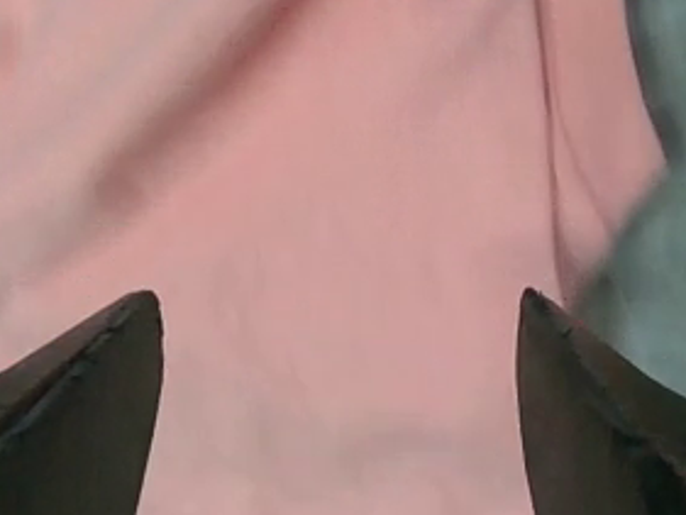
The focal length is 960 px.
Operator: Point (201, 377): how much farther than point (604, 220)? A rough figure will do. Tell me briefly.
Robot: Roughly 56 millimetres.
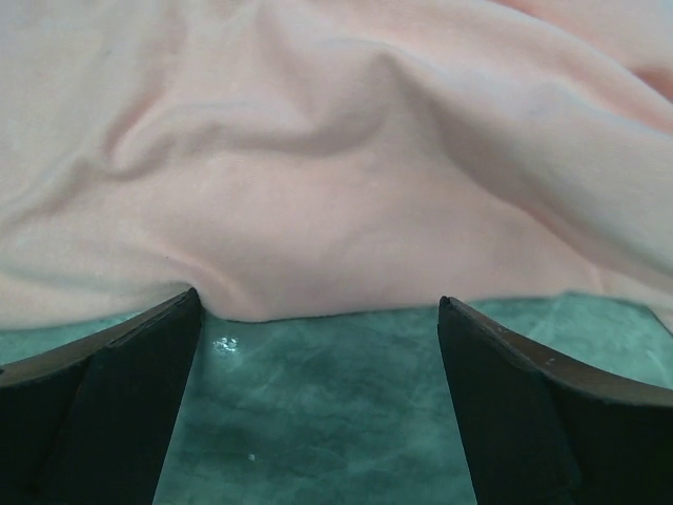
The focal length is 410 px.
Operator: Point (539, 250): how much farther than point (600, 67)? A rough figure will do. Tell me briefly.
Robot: Roughly 40 millimetres.
